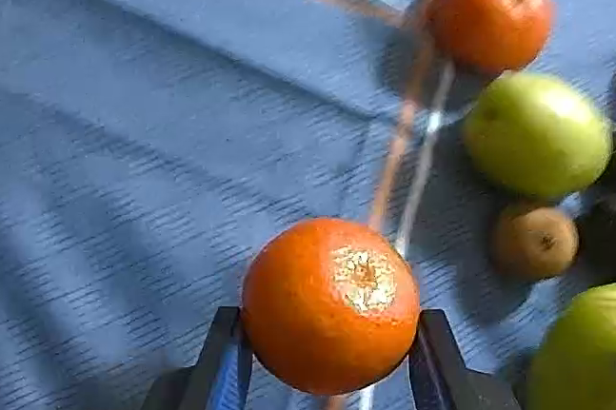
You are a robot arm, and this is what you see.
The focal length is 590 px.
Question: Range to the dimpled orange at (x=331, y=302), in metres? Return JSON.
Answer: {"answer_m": 0.106}

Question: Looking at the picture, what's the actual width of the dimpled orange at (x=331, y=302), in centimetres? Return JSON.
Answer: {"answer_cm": 3.6}

